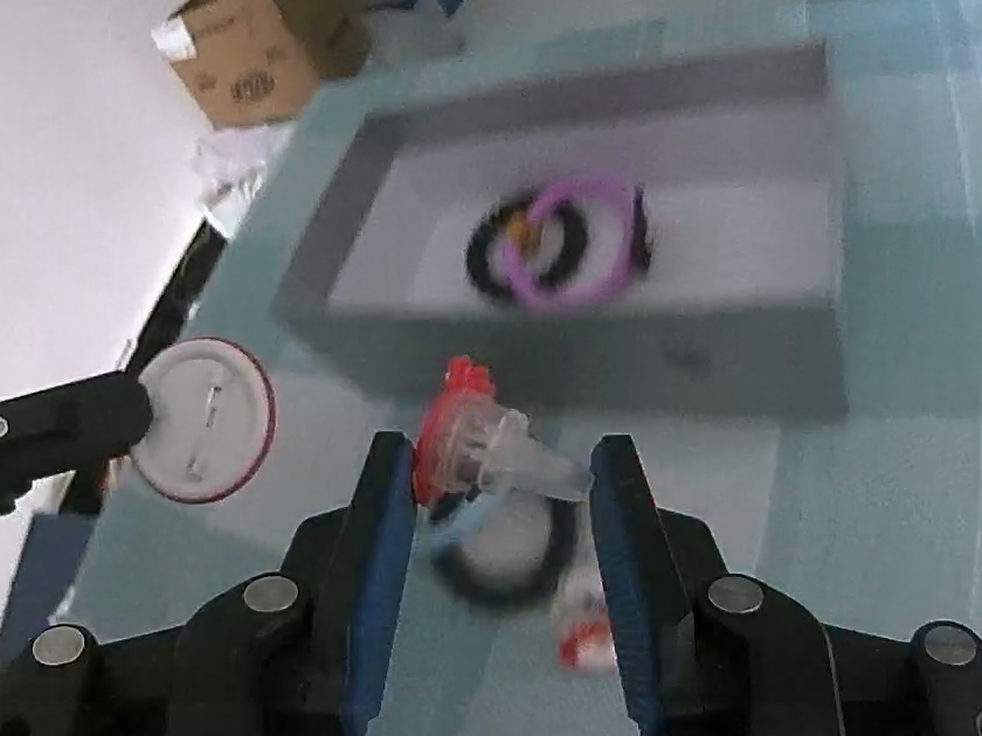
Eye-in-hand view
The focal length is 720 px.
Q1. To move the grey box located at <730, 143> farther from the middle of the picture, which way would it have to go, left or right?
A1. right

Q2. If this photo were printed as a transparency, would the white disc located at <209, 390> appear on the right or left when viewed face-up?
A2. left

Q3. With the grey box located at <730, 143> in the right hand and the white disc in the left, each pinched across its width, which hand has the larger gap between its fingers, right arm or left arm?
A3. right arm

